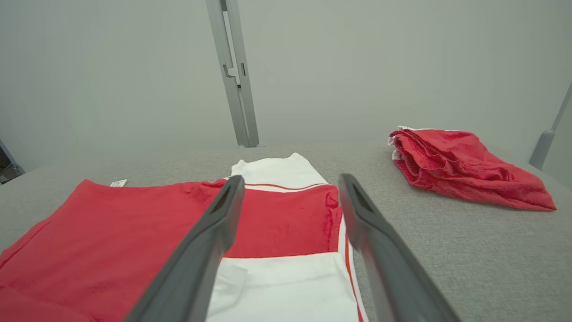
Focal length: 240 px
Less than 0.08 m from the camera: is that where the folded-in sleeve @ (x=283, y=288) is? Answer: no
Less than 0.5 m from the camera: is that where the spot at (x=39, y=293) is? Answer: yes
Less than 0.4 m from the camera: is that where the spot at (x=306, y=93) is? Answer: no
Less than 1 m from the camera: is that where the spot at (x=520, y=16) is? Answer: yes
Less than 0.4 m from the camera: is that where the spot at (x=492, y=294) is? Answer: yes
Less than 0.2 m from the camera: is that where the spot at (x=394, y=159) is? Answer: no
